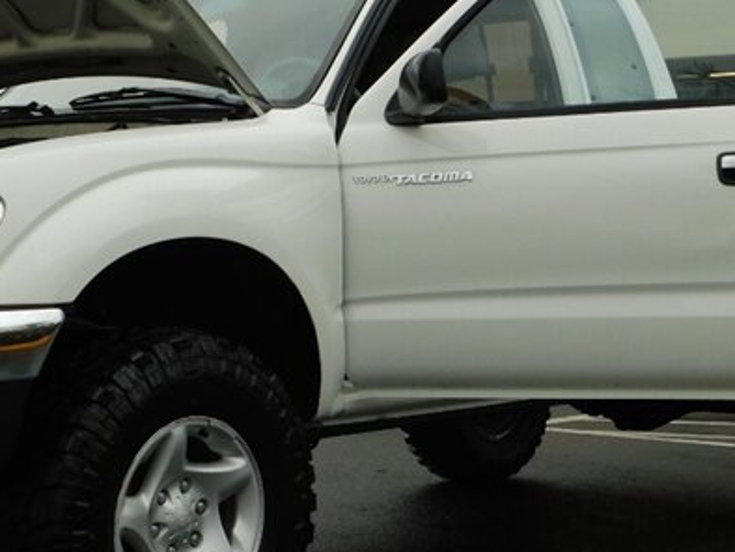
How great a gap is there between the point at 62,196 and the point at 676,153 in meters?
1.74

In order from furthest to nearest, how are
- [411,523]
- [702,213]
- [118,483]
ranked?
[411,523] > [702,213] > [118,483]

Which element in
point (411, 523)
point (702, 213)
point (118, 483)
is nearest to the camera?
point (118, 483)

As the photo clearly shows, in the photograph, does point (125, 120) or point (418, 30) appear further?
point (418, 30)

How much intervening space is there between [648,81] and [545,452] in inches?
127

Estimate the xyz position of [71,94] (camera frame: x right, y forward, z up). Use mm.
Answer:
(-906, 4320, 557)

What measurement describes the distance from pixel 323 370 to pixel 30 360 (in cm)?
99

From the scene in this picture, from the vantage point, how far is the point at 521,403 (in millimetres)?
4508

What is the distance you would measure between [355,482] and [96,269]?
131 inches

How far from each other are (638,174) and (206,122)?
47.6 inches

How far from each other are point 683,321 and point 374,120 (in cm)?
103

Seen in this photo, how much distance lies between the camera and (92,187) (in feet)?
10.9

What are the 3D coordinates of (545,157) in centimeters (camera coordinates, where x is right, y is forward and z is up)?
(49, 398, 33)

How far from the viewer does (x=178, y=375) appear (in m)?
3.34

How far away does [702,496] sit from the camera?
237 inches

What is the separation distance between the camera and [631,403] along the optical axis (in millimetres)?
4585

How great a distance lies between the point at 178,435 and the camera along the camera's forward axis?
11.1 feet

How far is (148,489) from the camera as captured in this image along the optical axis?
336cm

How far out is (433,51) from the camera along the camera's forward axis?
381cm

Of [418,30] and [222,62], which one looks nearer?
[222,62]

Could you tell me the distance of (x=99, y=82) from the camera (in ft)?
14.0

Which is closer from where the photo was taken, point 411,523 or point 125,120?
point 125,120

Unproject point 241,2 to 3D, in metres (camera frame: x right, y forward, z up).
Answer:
(-0.41, 4.63, 0.89)
